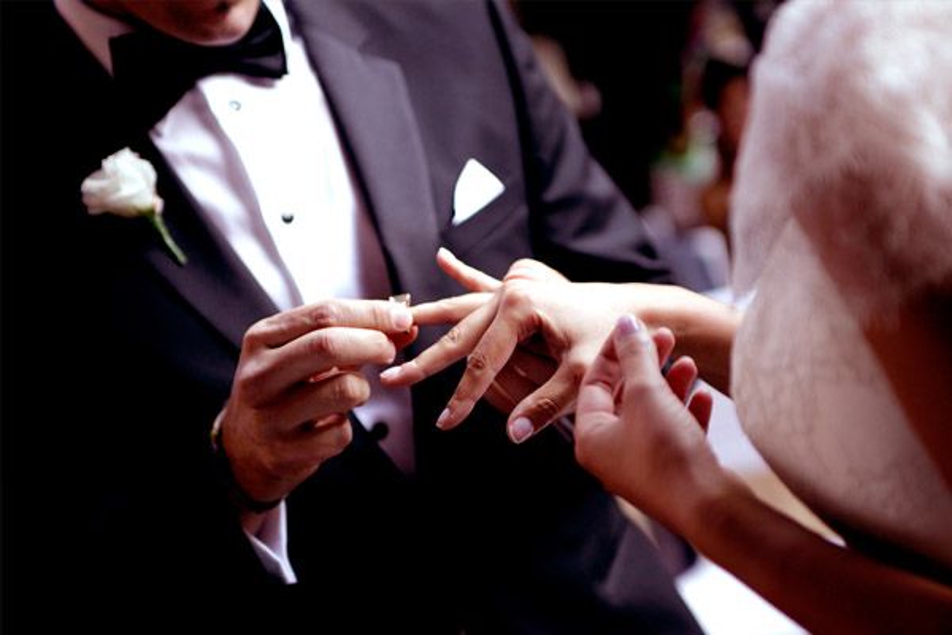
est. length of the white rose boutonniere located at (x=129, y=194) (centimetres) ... 9.7
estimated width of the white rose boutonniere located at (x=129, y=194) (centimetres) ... 5.5
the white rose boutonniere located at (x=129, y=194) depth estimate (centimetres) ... 111.1
